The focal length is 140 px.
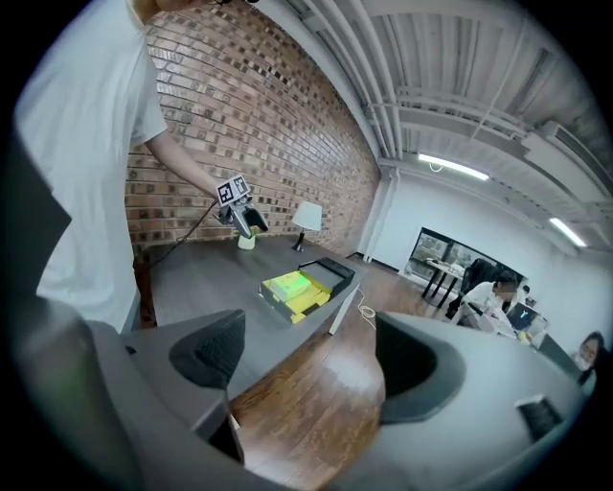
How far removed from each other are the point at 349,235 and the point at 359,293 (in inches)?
50.00

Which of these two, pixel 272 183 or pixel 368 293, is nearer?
pixel 272 183

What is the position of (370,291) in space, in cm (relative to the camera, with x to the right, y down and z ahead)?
(102.1, 76.9, 220.8)

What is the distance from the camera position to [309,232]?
5.504ft

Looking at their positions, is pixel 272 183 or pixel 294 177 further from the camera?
pixel 294 177

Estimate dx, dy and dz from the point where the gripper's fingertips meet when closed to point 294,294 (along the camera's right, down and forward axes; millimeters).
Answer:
(-44, 136, 414)

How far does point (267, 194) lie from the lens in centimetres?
101.9

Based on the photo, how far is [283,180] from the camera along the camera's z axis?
3.575 feet

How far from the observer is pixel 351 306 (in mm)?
1709

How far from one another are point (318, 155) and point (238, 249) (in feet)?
3.74

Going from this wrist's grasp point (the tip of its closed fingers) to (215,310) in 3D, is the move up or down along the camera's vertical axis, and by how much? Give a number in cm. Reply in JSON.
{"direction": "down", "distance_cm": 15.1}

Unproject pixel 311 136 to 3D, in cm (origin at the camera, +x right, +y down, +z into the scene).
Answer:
(3.2, -95.7, 110.6)

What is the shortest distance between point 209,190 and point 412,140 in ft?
11.60

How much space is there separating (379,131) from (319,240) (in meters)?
1.93

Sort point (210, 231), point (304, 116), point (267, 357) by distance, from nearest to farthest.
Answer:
point (267, 357)
point (210, 231)
point (304, 116)

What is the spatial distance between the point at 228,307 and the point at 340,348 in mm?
1136

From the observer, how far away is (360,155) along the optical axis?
2006 millimetres

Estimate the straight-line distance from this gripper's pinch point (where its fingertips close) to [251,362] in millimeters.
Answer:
310

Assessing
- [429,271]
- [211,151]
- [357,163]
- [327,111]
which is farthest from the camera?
[429,271]

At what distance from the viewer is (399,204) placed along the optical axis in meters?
3.14

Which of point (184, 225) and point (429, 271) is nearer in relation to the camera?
point (184, 225)

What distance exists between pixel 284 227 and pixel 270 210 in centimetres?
25.3

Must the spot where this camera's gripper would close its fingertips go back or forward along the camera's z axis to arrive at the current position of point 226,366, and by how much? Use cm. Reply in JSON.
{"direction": "back", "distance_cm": 4.8}

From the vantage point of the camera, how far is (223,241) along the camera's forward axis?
850 millimetres

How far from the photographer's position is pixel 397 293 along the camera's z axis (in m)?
2.33

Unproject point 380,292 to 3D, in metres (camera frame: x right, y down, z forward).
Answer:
(1.236, 0.812, 2.243)

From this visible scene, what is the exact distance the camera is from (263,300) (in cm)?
49.2
